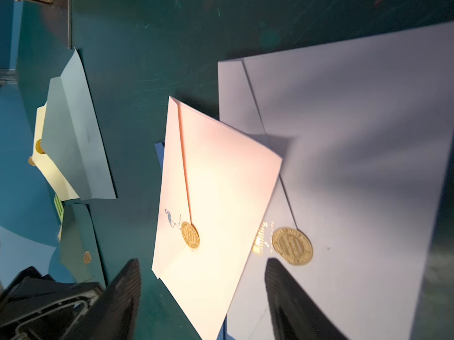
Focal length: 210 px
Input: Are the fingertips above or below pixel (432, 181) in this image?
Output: below
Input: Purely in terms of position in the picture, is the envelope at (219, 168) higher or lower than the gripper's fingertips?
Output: higher
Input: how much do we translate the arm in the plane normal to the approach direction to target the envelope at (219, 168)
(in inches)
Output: 0.6 inches to the right, then 0.1 inches up
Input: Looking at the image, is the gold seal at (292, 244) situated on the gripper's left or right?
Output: right
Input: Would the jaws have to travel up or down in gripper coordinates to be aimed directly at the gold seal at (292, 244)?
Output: down
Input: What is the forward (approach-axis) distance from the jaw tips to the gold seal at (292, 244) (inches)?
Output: 1.5 inches
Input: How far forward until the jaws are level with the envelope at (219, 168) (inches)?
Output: 3.3 inches
